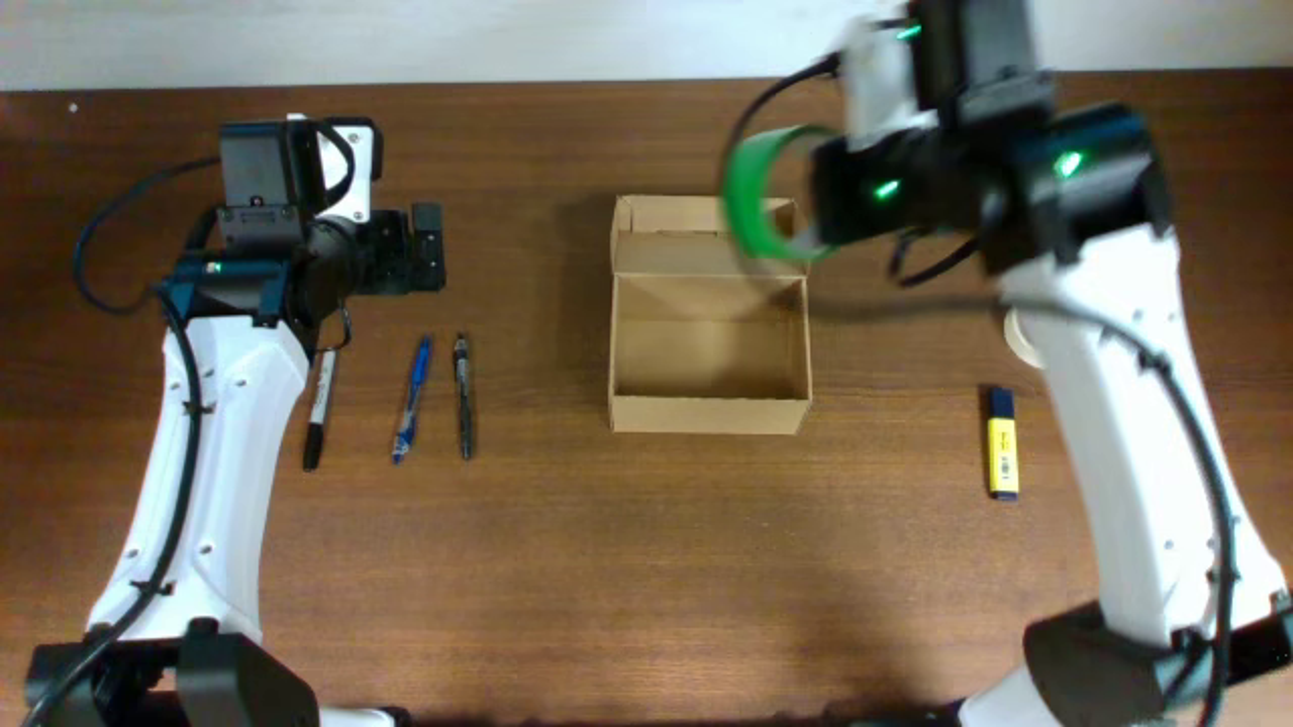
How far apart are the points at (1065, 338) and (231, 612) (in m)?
0.408
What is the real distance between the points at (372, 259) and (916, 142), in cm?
39.6
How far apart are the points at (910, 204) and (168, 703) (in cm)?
48.5
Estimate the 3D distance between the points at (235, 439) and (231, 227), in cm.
16.6
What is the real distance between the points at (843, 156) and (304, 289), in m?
0.339
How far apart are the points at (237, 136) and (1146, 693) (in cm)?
56.5
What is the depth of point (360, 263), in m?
0.665
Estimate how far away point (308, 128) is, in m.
0.587
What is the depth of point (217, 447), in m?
0.463
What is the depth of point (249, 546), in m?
0.463
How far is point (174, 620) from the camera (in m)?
0.413
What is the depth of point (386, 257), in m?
0.696
